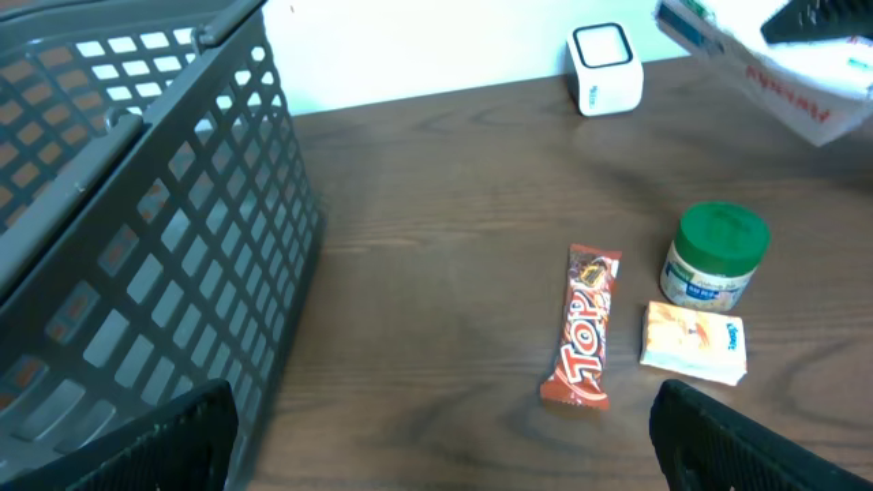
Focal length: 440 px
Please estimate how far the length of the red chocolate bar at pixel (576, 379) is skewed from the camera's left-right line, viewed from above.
72°
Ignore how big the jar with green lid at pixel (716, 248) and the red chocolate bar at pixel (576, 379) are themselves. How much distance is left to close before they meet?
38 mm
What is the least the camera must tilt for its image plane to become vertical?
47°
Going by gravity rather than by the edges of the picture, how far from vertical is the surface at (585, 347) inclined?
77°
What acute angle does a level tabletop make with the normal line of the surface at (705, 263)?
4°
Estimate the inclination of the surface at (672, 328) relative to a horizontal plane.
1°
